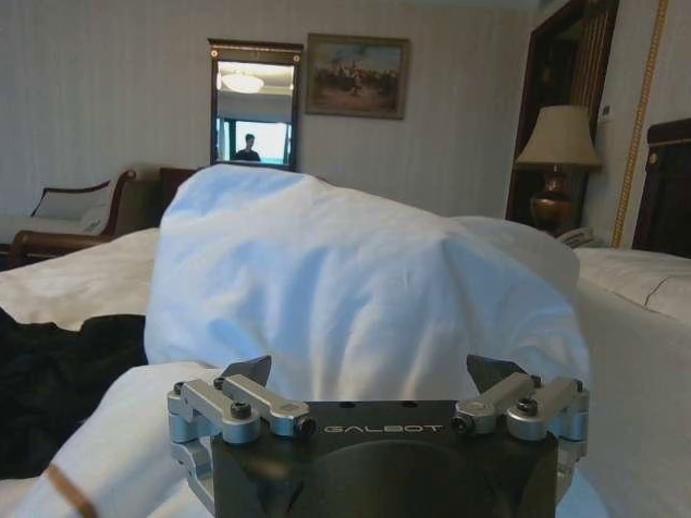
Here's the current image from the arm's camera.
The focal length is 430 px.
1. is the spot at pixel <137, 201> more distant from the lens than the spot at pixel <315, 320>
Yes
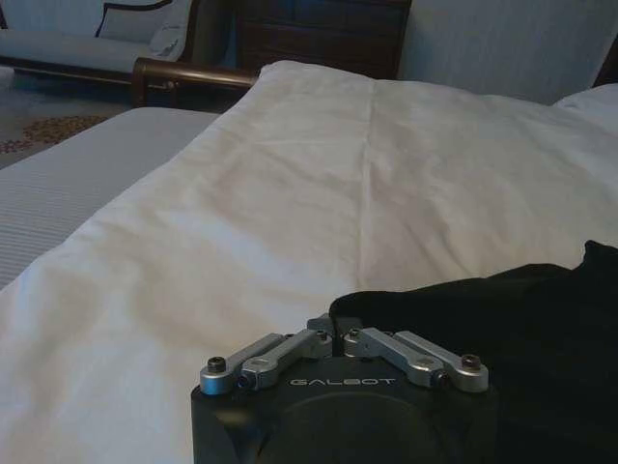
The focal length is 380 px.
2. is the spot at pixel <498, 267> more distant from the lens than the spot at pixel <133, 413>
Yes
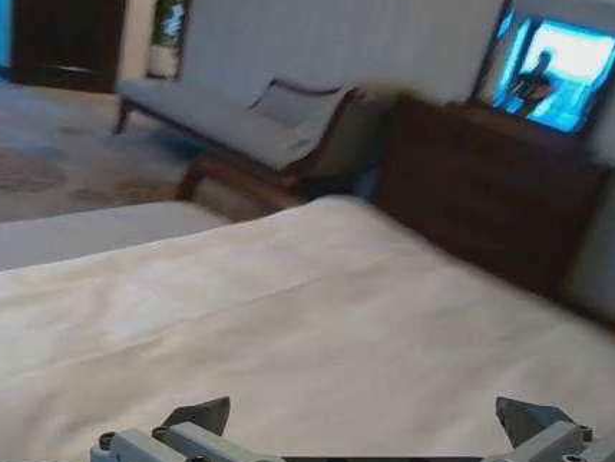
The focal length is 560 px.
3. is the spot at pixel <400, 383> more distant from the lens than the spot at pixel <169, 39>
No
